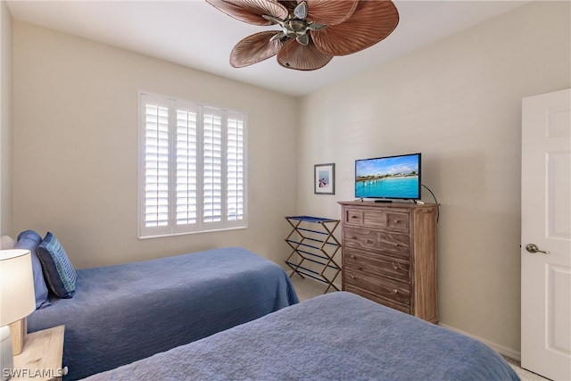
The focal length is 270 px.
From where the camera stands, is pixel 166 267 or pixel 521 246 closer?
pixel 521 246

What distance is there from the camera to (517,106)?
2207 mm

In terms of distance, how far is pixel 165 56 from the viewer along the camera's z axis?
10.1ft

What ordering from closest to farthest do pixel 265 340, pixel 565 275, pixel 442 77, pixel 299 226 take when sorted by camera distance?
pixel 265 340 < pixel 565 275 < pixel 442 77 < pixel 299 226

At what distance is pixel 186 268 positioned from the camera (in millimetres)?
2592

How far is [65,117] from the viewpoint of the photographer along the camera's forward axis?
8.64ft

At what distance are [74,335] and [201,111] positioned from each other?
8.63 ft

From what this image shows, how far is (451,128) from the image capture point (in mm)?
2607

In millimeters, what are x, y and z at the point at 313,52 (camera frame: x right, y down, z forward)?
(197, -967, 1880)

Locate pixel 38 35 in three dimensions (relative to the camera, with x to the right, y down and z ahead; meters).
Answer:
(-2.30, -1.45, 2.51)

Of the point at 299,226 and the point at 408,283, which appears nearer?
the point at 408,283

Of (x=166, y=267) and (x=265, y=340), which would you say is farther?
(x=166, y=267)

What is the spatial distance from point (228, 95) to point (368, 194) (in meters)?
2.29

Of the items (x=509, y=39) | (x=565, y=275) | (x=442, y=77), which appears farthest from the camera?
(x=442, y=77)

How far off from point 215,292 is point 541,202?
2.61 m

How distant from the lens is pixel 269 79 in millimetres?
3705

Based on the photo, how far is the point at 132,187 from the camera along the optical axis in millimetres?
2988

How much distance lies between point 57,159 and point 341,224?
122 inches

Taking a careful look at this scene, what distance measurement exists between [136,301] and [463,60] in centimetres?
346

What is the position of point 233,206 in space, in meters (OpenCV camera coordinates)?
(-0.73, 0.22, 3.76)

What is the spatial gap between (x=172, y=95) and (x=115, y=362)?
2.73 m

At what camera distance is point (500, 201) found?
2305mm

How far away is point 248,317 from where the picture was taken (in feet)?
7.67
